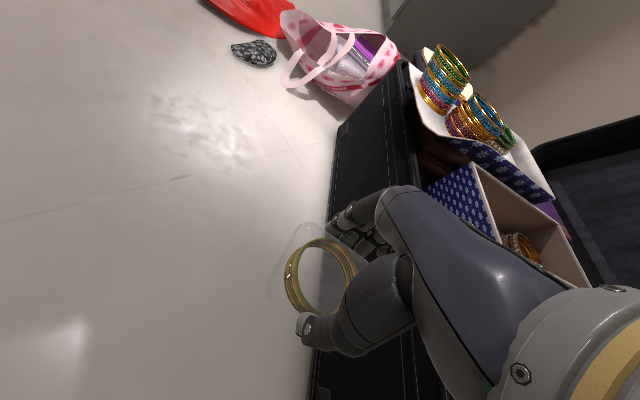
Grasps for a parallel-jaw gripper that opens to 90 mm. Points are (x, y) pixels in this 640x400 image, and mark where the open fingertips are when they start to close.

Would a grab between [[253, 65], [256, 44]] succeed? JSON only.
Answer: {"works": false, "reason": "finger_hits_object"}

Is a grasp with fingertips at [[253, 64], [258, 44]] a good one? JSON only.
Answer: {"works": false, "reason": "finger_hits_object"}

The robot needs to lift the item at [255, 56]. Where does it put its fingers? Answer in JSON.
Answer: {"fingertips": [[245, 40], [266, 68]]}

